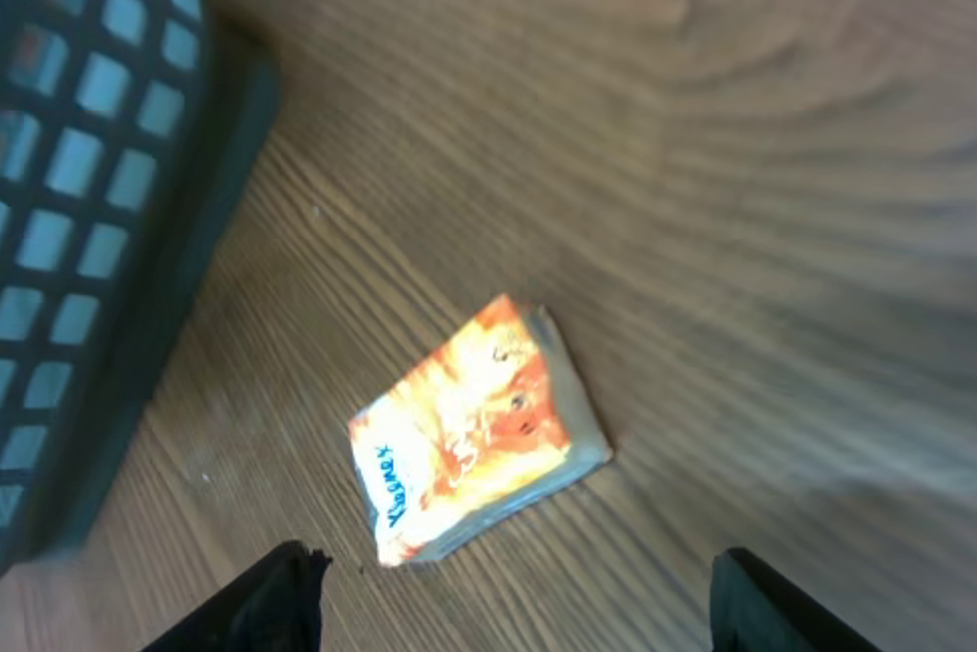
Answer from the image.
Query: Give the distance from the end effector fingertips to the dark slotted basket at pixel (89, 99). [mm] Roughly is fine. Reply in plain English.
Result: Distance from the fingertips to the dark slotted basket: 276 millimetres.
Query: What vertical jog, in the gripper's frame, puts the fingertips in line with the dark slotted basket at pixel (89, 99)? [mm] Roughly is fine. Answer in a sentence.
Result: The gripper should go 52 millimetres up.
